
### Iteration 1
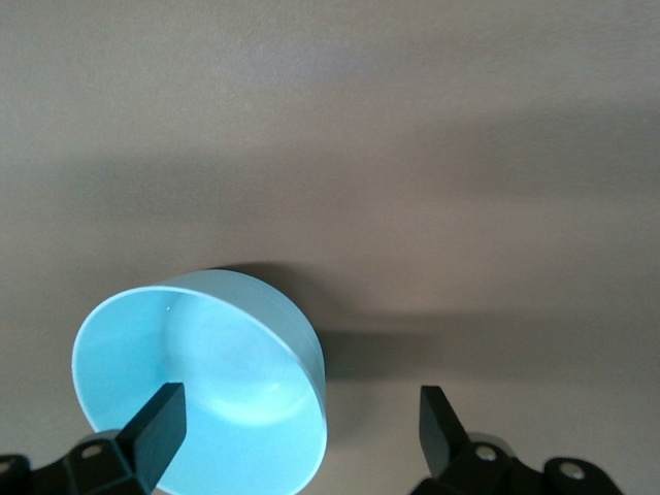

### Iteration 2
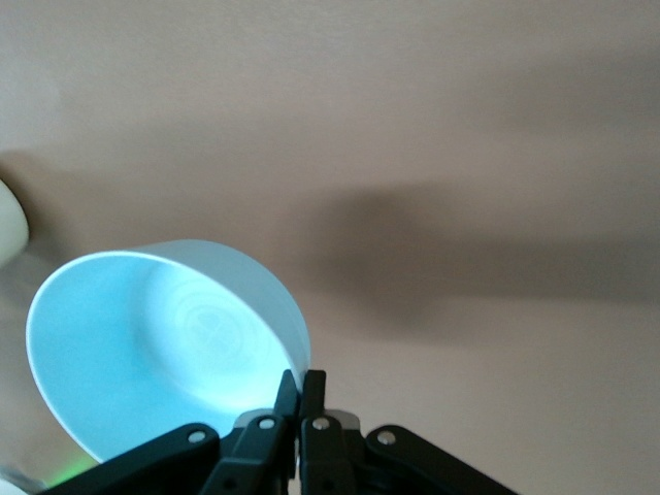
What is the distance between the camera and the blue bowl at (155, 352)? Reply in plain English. The range from the camera to the blue bowl at (155, 352) is 19.9 cm.
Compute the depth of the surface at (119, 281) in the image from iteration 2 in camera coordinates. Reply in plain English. The distance between the lens and the surface at (119, 281) in the image from iteration 2 is 17.9 cm.
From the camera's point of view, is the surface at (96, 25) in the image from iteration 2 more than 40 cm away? No.
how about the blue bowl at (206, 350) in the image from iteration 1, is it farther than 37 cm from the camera No.
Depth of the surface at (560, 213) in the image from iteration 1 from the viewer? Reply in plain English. Measured from the camera, the surface at (560, 213) in the image from iteration 1 is 15.9 cm away.
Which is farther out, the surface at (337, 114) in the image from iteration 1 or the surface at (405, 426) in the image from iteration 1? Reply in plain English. For the surface at (337, 114) in the image from iteration 1 versus the surface at (405, 426) in the image from iteration 1, the deeper object is the surface at (405, 426) in the image from iteration 1.
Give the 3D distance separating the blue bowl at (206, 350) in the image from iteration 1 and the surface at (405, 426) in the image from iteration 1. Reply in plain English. The segment joining the blue bowl at (206, 350) in the image from iteration 1 and the surface at (405, 426) in the image from iteration 1 has a length of 11.5 cm.
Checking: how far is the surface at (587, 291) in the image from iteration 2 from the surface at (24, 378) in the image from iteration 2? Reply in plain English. distance from the surface at (587, 291) in the image from iteration 2 to the surface at (24, 378) in the image from iteration 2 is roughly 67.2 cm
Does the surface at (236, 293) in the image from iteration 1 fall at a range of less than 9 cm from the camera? No.
